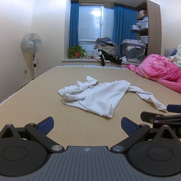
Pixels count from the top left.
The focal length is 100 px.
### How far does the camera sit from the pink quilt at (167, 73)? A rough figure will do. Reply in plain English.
Roughly 1.0 m from the viewpoint.

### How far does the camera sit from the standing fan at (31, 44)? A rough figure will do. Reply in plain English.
Roughly 1.7 m from the viewpoint.

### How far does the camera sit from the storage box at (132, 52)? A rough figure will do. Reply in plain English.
Roughly 2.2 m from the viewpoint.

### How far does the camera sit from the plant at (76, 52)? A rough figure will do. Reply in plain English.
Roughly 2.5 m from the viewpoint.

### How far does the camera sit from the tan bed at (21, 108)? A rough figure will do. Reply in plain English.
Roughly 0.5 m from the viewpoint.

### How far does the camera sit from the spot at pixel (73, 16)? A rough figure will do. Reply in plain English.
Roughly 2.4 m from the viewpoint.

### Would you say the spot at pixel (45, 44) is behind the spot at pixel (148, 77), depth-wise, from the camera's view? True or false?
true

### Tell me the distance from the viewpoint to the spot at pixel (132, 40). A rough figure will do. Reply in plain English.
I'd say 2.3 m.

